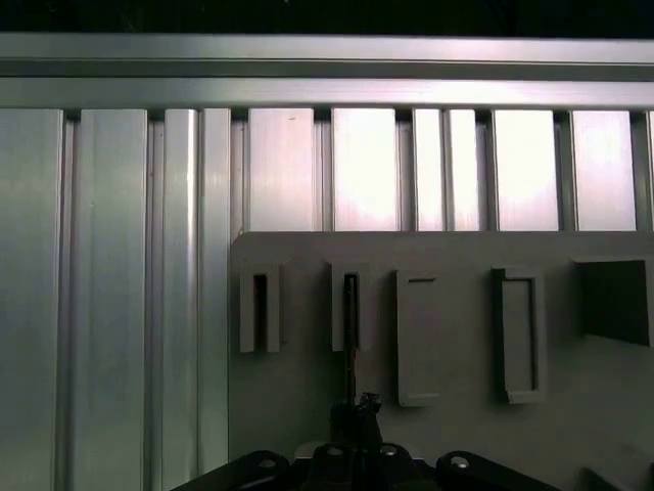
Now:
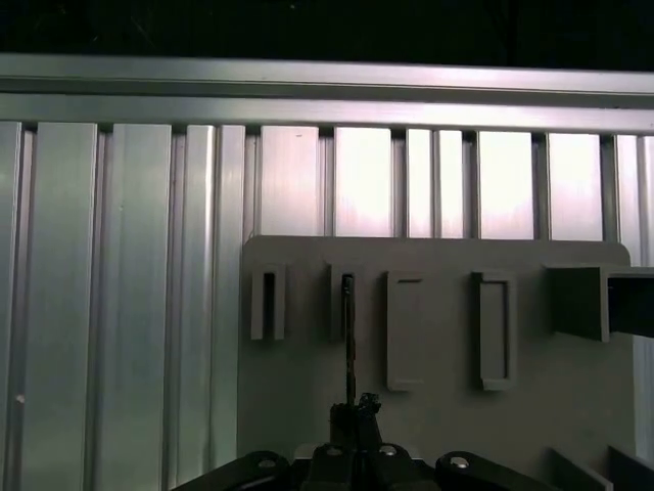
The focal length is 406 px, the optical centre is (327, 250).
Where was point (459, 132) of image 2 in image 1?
[472, 112]
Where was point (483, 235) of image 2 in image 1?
[502, 227]
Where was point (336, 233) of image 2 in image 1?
[336, 228]
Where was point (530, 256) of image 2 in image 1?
[557, 249]
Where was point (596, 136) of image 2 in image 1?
[625, 113]
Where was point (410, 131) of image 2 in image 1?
[417, 112]
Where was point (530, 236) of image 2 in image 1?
[555, 227]
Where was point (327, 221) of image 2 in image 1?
[325, 214]
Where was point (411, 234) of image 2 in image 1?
[420, 228]
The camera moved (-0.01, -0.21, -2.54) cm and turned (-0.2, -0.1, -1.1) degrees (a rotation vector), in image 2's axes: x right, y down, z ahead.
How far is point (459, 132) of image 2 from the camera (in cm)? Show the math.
In image 1: (472, 112)
Lens distortion: small
Corrected for the turn = (472, 112) rotated by (0.2, 0.1, 1.1) degrees = (476, 113)
Disparity in y = 113 - 132 = -19 px
Pixels from centre = 113 - 250 = -137 px
Depth = (focal length * move down - pixels from centre * move ahead) / disparity = (406 * (-0.21) - (-137) * (-2.54)) / (-19) = (-85.26 - 347.98) / (-19) = -433.24 / (-19) = 22.8 cm
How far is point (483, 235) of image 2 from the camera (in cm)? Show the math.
In image 1: (502, 227)
Lens distortion: small
Corrected for the turn = (502, 227) rotated by (0.2, 0.1, 1.1) degrees = (503, 229)
Disparity in x = 503 - 483 = 20 px
Pixels from centre = 503 - 327 = 176 px
Depth = (focal length * move right - pixels from centre * move ahead) / disparity = (406 * (-0.01) - 176 * (-2.54)) / 20 = (-4.06 - (-447.04)) / 20 = 442.98 / 20 = 22.1 cm
